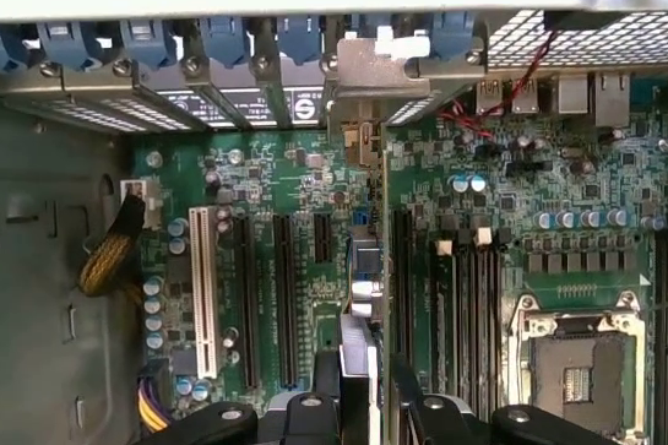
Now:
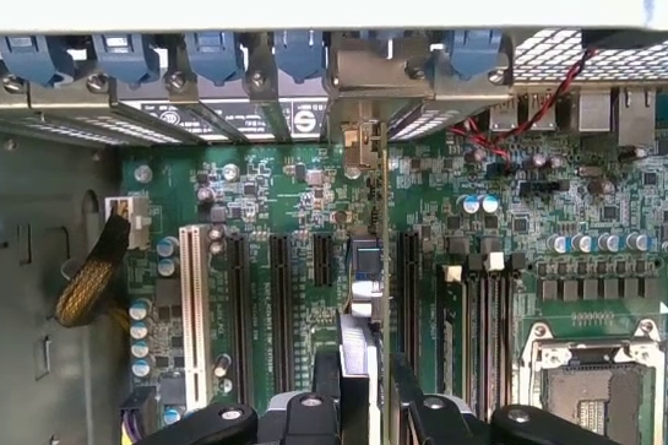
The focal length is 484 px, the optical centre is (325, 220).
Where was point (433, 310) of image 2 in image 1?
[427, 284]
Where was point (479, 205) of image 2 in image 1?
[468, 184]
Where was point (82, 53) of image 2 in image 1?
[109, 42]
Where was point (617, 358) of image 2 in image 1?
[600, 327]
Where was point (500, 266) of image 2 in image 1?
[488, 241]
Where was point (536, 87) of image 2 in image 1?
[517, 73]
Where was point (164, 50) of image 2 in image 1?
[180, 38]
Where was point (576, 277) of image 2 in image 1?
[560, 252]
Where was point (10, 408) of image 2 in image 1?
[42, 366]
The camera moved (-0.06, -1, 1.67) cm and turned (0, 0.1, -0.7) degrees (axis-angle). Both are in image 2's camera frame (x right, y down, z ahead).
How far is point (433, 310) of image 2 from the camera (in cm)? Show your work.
Same point in image 1: (427, 284)
Lens distortion: small
Corrected for the turn = (427, 284) rotated by (0, -0.1, 0.7) degrees = (425, 285)
Disparity in y = 285 - 310 = -25 px
Pixels from centre = 285 - 220 = 65 px
Depth = (focal length · move down - pixels from centre · move ahead) / disparity = (484 · (-1) - 65 · 1.67) / (-25) = (-484 - 108.55) / (-25) = -592.55 / (-25) = 23.7 cm
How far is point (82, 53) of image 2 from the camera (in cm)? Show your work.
Same point in image 1: (109, 42)
Lens distortion: small
Corrected for the turn = (109, 42) rotated by (0, -0.1, 0.7) degrees = (110, 39)
Disparity in x = 110 - 82 = 28 px
Pixels from centre = 110 - 325 = -215 px
Depth = (focal length · move right - pixels from centre · move ahead) / disparity = (484 · (-0.06) - (-215) · 1.67) / 28 = (-29.04 - (-359.05)) / 28 = 330.01 / 28 = 11.8 cm
